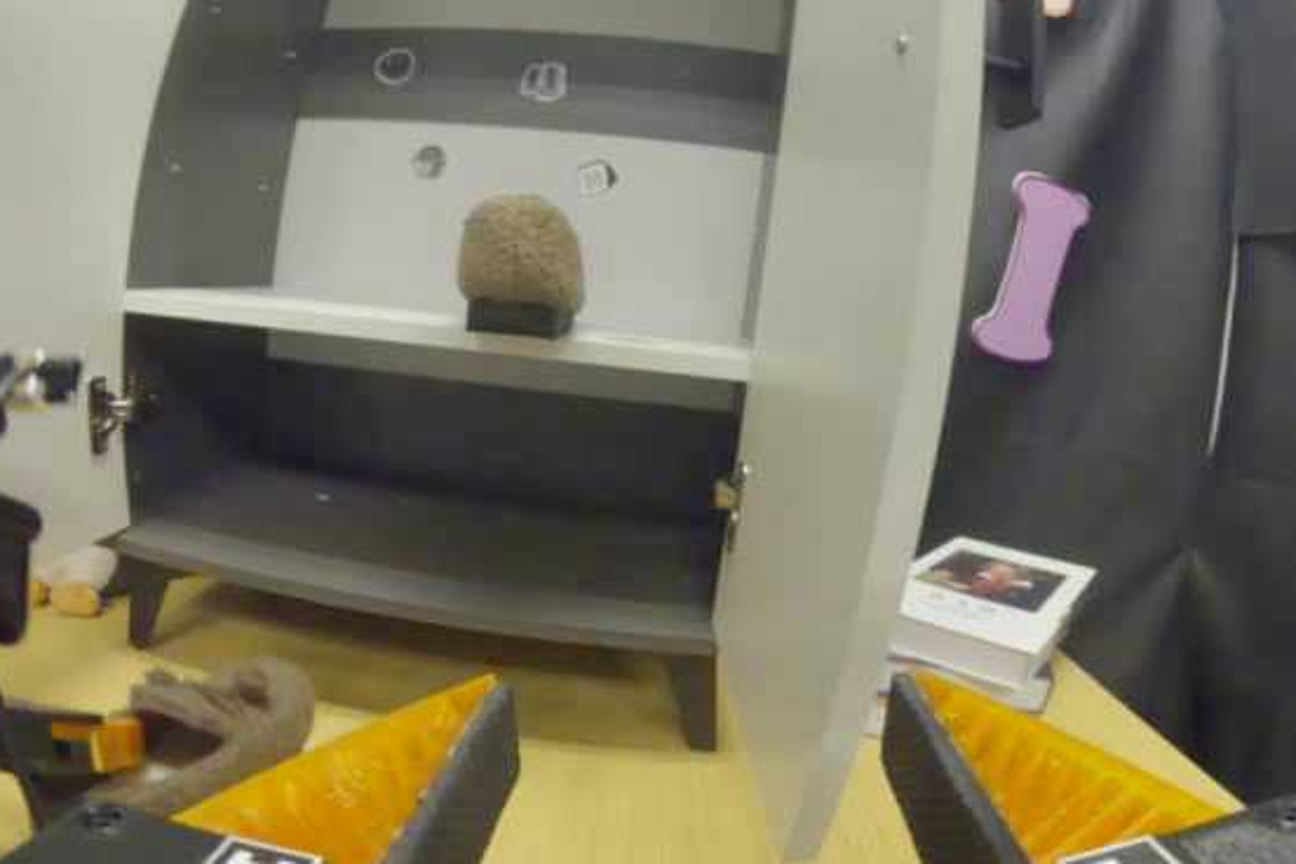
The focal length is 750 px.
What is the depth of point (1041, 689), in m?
0.551
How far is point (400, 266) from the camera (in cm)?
71.1
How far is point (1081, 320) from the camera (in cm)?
98.8
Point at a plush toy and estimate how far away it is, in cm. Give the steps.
Location: (517, 238)
Edge pixels: (459, 266), (581, 266)
Apparent size = 581 - 459 = 122 px
Actual size ≈ 7.0 cm
Depth = focal length · actual size / apparent size = 750 · 7.0 / 122 = 43.0 cm
